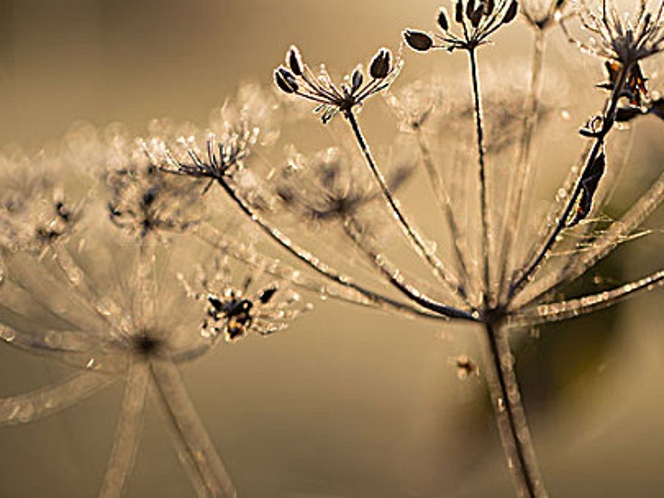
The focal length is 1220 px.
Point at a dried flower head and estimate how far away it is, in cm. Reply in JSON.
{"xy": [332, 184], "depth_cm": 15.7}
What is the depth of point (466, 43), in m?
0.13
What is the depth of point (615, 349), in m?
0.16
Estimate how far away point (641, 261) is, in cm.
15.6
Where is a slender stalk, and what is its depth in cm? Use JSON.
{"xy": [522, 161], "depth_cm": 15.0}
